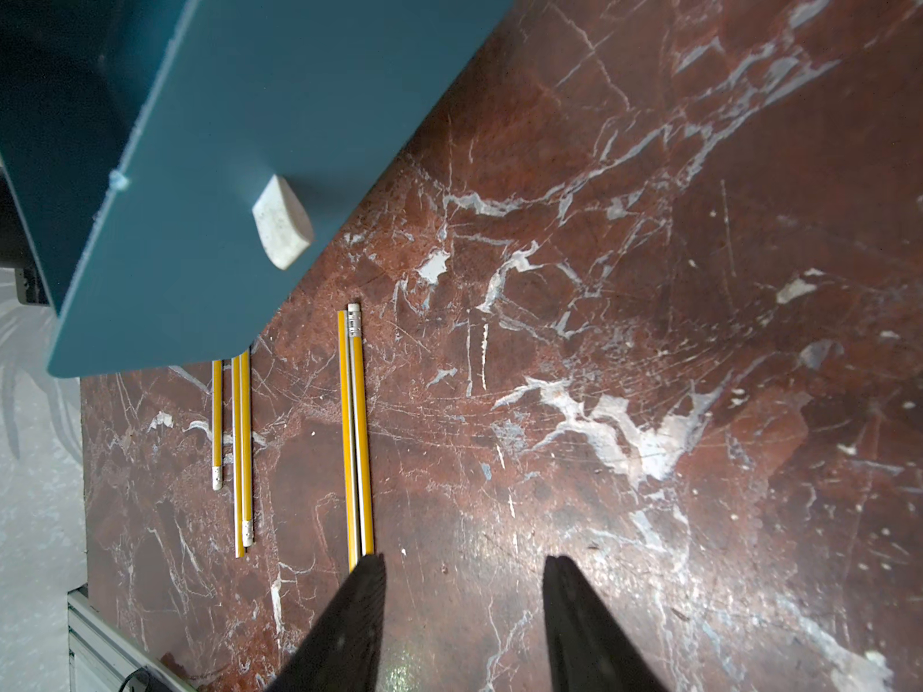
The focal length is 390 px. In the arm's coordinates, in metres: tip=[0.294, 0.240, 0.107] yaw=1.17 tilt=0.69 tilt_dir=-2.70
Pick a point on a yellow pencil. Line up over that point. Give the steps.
Yellow pencil: pixel (247, 383)
Where the gripper would land: (578, 460)
Offset right in the image ≈ -0.255 m
Offset up in the image ≈ 0.018 m
Image right, in the arm's axes = (cos(yaw), sin(yaw)) = (cos(1.17), sin(1.17)) = (0.390, 0.921)
Image up, in the arm's axes = (-sin(yaw), cos(yaw)) = (-0.921, 0.390)
Move = offset right × image right + offset up × image up = -0.255 × (0.390, 0.921) + 0.018 × (-0.921, 0.390) = (-0.116, -0.228) m
Goal = tip + move = (0.294, 0.240) + (-0.116, -0.228) = (0.178, 0.012) m
Distance to move = √((-0.116)² + (-0.228)²) = 0.256 m
Lined up already (within 0.02 m)? 0.256 ≥ 0.02, so no
